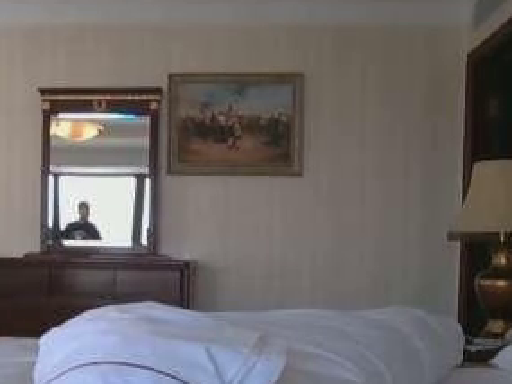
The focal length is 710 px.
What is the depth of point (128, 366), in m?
0.945
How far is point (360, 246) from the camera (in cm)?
419.7
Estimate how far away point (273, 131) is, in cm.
420.8
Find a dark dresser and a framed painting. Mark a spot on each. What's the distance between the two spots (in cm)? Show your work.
Dark dresser: at (29, 293), depth ≈ 385.9 cm
Framed painting: at (232, 122), depth ≈ 422.2 cm
Difference in the image plane ≈ 151.3 cm
Depth difference = 422.2 - 385.9 = 36.3 cm
Distance = √(difference in the image plane² + depth difference²) = √(151.3² + 36.3²) = 155.6 cm
